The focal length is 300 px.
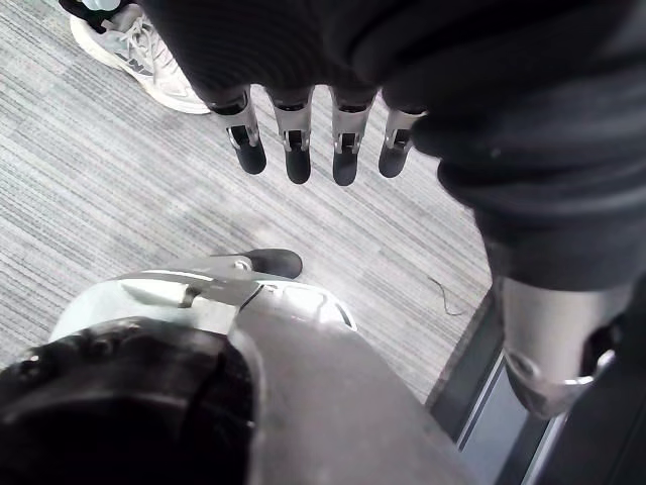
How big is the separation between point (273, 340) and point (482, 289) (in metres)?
0.65

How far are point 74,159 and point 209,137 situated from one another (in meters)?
0.23

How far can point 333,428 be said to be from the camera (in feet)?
0.29

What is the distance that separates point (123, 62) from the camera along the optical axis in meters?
0.54

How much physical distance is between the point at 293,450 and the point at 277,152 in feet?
1.90

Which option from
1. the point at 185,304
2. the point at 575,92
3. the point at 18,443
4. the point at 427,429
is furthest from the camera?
the point at 185,304

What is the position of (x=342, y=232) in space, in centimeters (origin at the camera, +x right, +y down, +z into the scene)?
(2.2, -3.8, 62.0)

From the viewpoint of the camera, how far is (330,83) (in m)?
0.10

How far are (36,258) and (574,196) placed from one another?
2.312 ft

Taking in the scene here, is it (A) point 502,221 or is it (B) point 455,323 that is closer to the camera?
(A) point 502,221

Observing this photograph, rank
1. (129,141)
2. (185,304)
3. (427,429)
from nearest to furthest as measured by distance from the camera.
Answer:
(427,429)
(185,304)
(129,141)

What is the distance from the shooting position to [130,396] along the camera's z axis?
80 mm

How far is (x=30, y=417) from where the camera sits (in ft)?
0.23

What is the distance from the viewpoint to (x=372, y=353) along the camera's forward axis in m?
0.15

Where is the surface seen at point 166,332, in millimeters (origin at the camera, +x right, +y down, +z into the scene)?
(-60, 29, 110)

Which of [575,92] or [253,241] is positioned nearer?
[575,92]

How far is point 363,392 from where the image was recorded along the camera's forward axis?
4.30 inches

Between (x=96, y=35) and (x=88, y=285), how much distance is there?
436 millimetres

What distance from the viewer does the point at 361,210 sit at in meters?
0.63

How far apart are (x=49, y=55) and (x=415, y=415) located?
0.77 meters

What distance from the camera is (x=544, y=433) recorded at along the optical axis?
563 mm

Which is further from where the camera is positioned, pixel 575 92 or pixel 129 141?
pixel 129 141

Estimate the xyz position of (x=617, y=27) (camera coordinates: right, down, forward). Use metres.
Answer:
(0.038, -0.030, 0.039)
